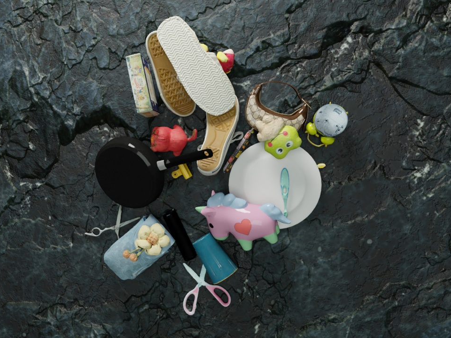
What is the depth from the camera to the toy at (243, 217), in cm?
112.4
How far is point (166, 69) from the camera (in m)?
1.11
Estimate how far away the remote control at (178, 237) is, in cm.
120.2
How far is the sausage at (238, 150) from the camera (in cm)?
114.2
